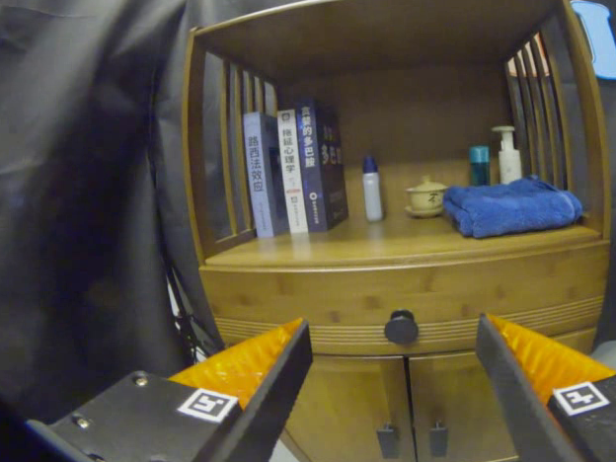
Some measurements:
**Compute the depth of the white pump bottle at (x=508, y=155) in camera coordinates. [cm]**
52

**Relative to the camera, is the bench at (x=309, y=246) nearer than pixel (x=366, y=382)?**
No.

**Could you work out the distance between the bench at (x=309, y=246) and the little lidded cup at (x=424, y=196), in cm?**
24

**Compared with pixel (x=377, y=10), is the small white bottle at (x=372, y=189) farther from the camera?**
Yes.

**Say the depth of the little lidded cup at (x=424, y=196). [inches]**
22

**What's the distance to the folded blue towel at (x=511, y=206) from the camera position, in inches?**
14

